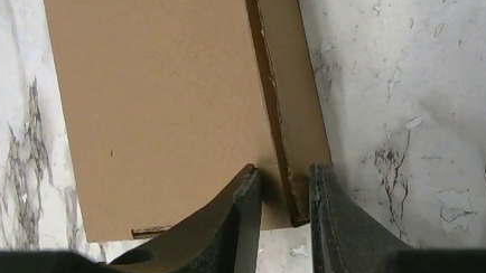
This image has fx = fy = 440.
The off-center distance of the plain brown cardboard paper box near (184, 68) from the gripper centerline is 39 mm left.
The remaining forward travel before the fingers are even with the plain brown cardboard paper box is 40 mm.
